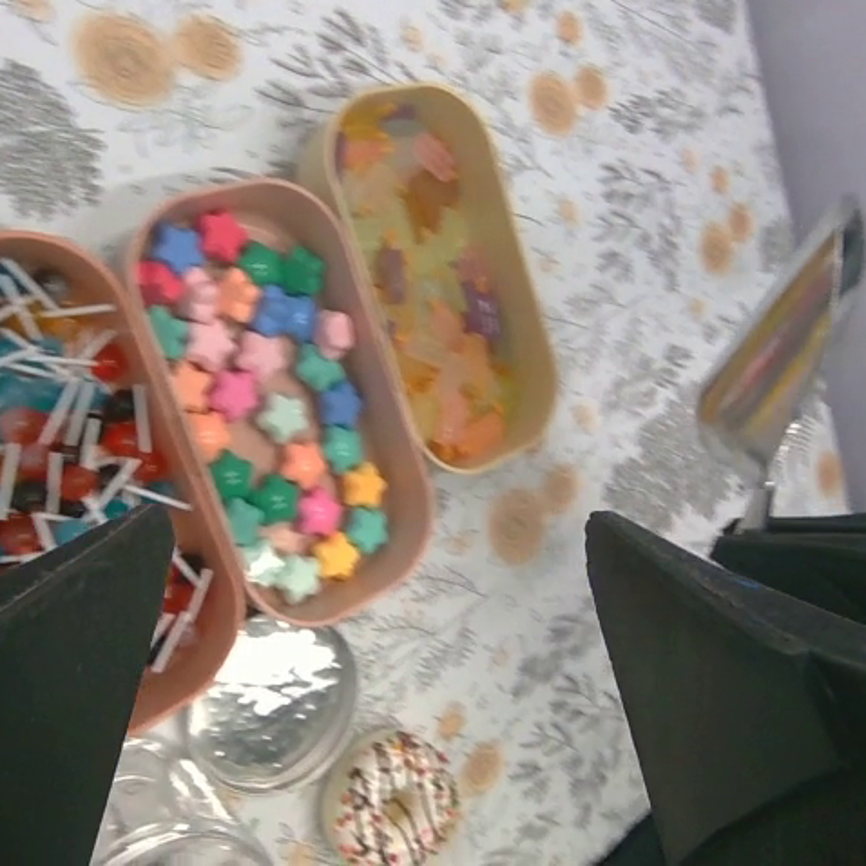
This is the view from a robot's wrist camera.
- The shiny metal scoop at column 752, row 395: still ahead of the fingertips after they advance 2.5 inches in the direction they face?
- Yes
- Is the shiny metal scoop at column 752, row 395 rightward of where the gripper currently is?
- Yes
